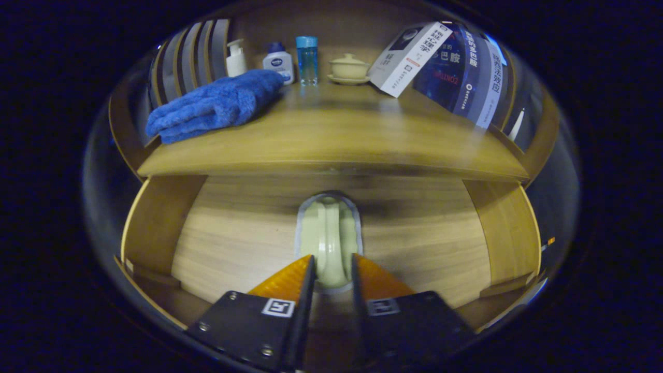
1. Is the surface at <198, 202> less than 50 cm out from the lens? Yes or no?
yes
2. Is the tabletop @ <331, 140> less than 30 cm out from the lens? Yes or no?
yes
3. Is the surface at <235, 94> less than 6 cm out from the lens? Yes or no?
no
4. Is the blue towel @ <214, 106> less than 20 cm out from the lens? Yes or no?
yes
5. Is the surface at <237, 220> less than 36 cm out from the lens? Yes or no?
yes
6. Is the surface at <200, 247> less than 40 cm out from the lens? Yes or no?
yes
